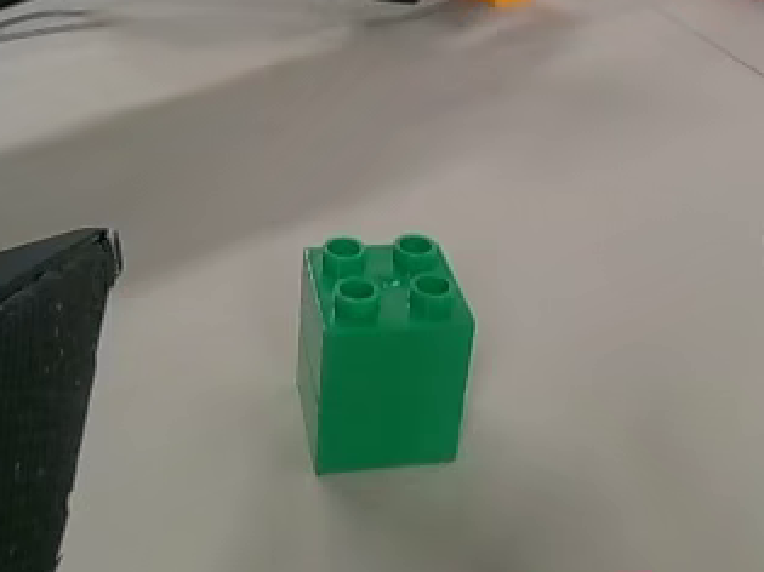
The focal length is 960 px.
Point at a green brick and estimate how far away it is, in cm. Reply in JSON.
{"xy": [384, 309], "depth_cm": 19.8}
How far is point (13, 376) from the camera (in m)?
0.076
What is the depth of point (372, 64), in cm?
42.2
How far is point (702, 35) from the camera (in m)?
0.513
